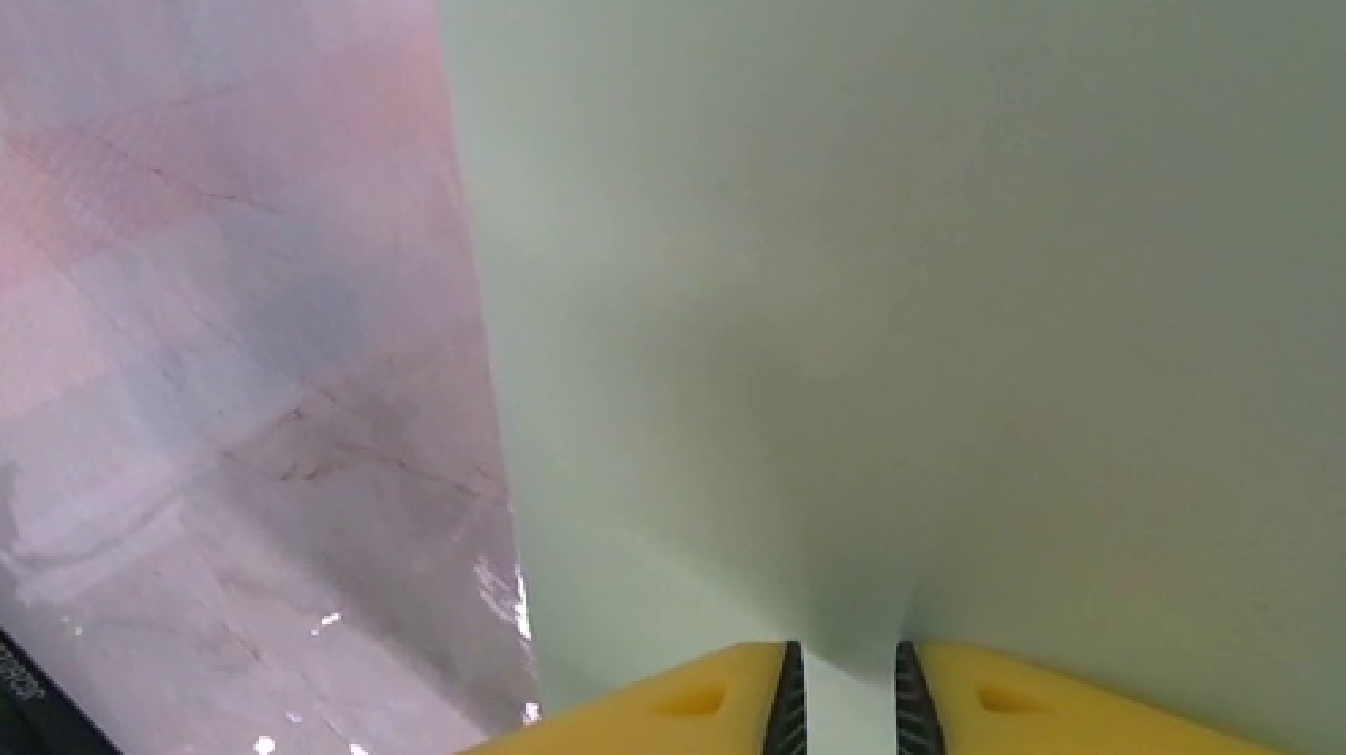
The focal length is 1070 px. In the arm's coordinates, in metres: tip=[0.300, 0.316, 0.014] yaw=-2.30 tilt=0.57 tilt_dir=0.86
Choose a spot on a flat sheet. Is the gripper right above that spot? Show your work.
Flat sheet: at (1066, 178)
Going straight down, the gripper lands at: (872, 670)
Error right in the image ≈ 0.014 m
Error up in the image ≈ 0.050 m
Image right, in the arm's axes = (cos(yaw), sin(yaw)) = (cos(-2.30), sin(-2.30)) = (-0.666, -0.746)
Image up, in the arm's axes = (-sin(yaw), cos(yaw)) = (0.746, -0.666)
Move = error right × image right + error up × image up = 0.014 × (-0.666, -0.746) + 0.050 × (0.746, -0.666) = (0.028, -0.044) m
Goal = tip + move = (0.300, 0.316) + (0.028, -0.044) = (0.328, 0.272) m
Distance to move = √(0.028² + (-0.044)²) = 0.052 m
Lined up (within 0.02 m)? 0.052 ≥ 0.02, so no
